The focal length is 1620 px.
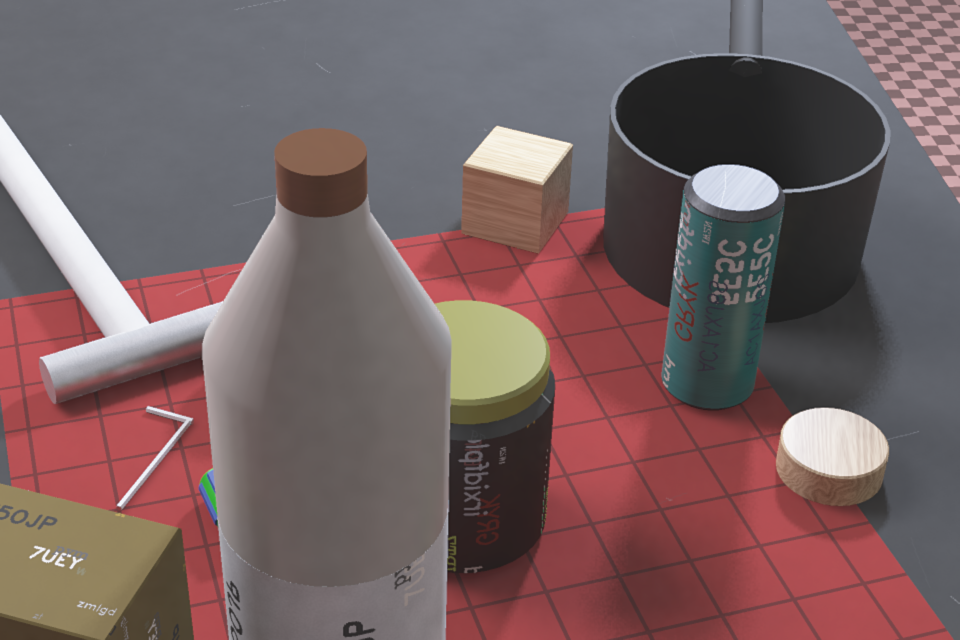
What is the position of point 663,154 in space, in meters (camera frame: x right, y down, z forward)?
(0.123, -0.111, 1.085)

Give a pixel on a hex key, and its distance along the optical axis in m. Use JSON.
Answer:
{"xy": [161, 454], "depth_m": 0.867}

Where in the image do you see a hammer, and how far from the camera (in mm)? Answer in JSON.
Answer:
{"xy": [97, 293], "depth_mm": 947}

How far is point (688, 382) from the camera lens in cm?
90.2

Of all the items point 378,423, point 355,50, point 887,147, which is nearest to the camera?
point 378,423

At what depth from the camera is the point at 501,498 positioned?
774 millimetres

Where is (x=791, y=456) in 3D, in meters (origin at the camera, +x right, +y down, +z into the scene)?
(0.164, 0.072, 0.853)

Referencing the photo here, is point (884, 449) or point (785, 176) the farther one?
point (785, 176)

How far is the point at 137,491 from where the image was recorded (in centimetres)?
84.8

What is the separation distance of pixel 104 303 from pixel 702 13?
1.969ft

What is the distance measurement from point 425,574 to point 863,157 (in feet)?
1.744

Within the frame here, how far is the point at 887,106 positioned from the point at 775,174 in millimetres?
160

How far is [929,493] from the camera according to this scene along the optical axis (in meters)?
0.864

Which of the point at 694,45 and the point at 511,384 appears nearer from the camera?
the point at 511,384

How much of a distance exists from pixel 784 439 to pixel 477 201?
0.271 m

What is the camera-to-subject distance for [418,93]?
1.198m

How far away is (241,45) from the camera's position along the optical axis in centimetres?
125.2

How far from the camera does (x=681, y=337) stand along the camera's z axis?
2.922ft

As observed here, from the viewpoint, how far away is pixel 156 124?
1.152 metres
